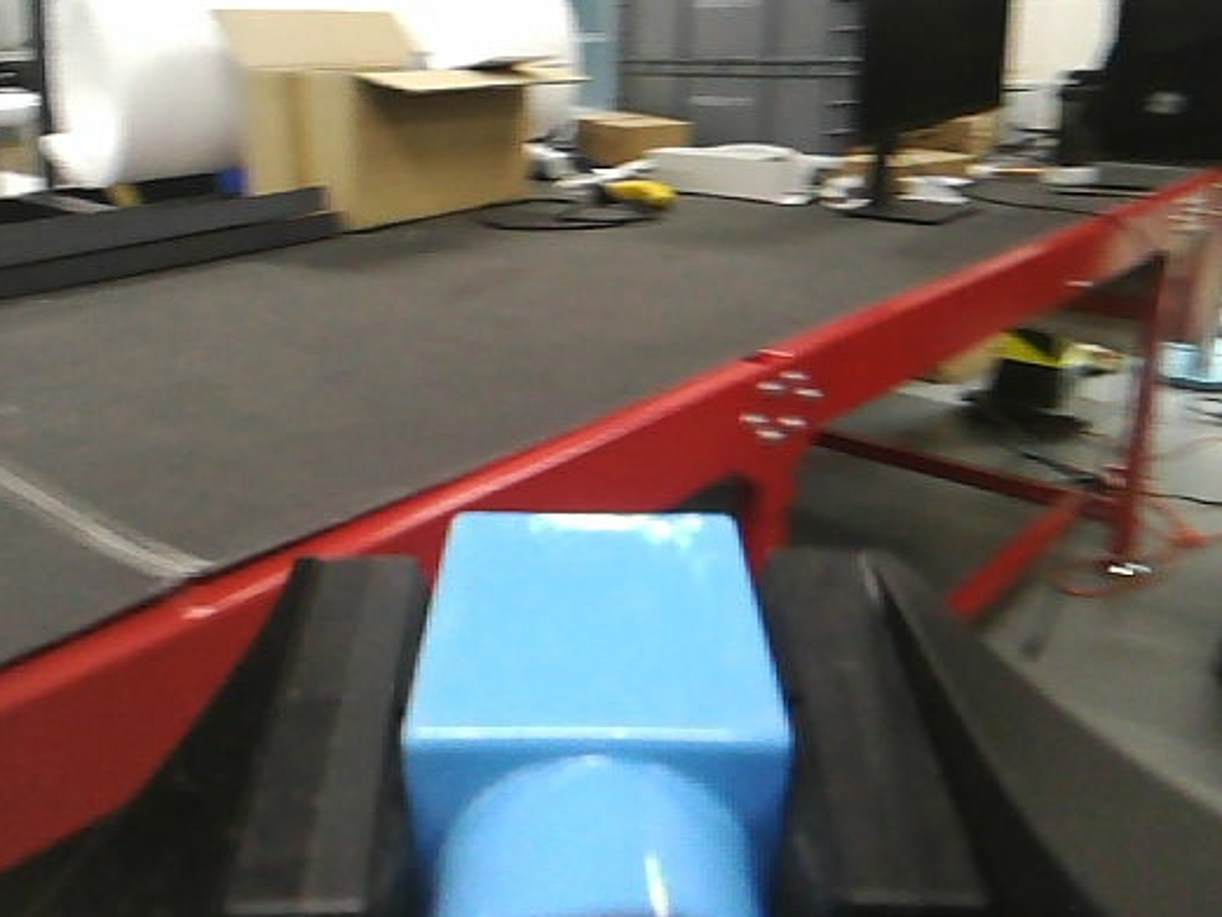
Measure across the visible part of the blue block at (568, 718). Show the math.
Actual size: about 2.9 cm
Edges: (406, 718), (786, 718)
Apparent size = 786 - 406 = 380 px
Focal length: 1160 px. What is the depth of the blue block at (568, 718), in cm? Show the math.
Depth = focal length * actual size / apparent size = 1160 * 2.9 / 380 = 8.9 cm
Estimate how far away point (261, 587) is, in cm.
76.2
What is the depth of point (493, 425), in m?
1.008
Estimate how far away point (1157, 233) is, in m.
1.892
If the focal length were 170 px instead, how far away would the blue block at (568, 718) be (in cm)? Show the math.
Depth = focal length * actual size / apparent size = 170 * 2.9 / 380 = 1.3 cm
